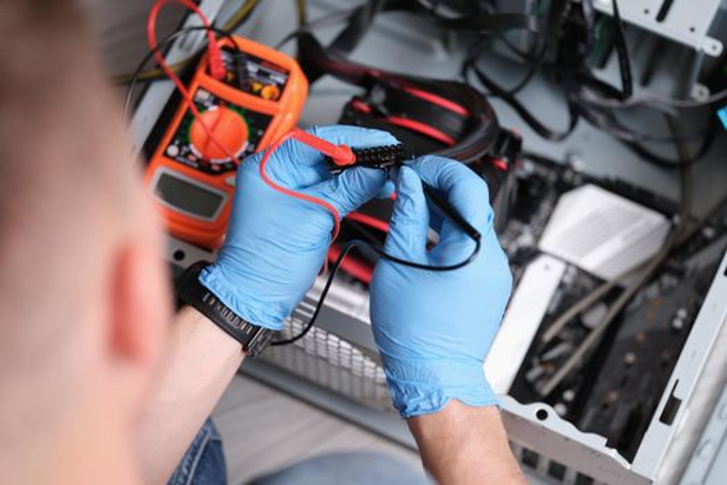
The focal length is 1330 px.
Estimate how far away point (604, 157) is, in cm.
114.3
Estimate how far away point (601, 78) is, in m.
1.085
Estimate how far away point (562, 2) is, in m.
1.008
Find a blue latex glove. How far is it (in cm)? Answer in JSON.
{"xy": [438, 301], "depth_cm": 85.8}
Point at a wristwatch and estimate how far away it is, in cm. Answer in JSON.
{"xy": [220, 312], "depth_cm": 89.2}
